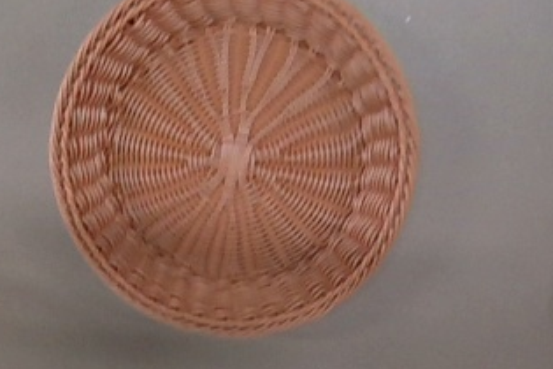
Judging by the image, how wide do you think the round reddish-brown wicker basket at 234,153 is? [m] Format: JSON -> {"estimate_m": 0.290}
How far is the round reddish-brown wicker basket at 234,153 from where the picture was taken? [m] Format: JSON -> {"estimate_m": 0.585}
